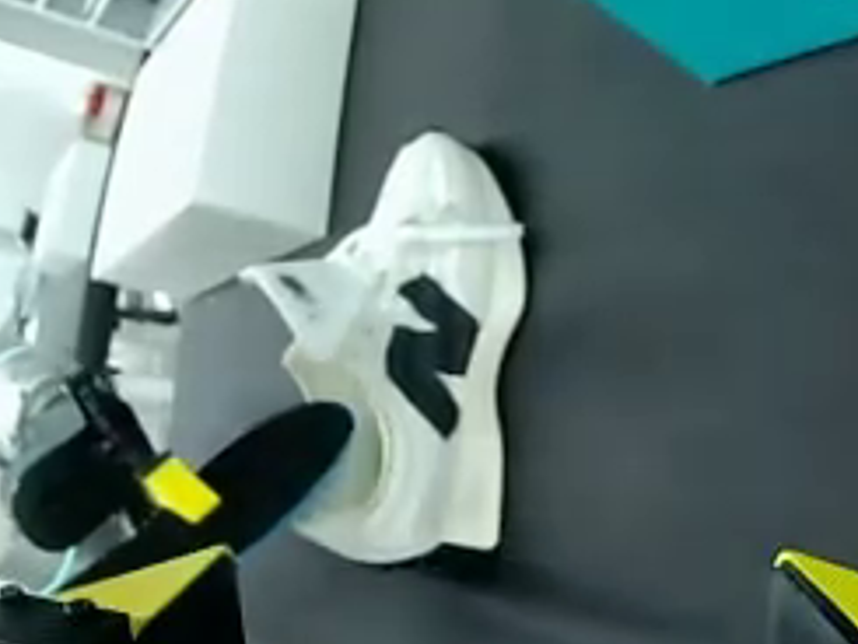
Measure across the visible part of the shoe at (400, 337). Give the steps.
Actual size ≈ 21.4 cm
Edges: (373, 214), (447, 545)
Apparent size = √((447 − 373)² + (545 − 214)²) = 339 px
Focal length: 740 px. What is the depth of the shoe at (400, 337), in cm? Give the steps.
Distance from the camera = focal length × actual size ÷ apparent size = 740 × 21.4 ÷ 339 = 46.7 cm
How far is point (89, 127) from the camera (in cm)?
436.3
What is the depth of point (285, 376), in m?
0.693
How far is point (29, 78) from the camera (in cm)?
402.1
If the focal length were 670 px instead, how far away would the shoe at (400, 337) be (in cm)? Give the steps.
Distance from the camera = focal length × actual size ÷ apparent size = 670 × 21.4 ÷ 339 = 42.3 cm
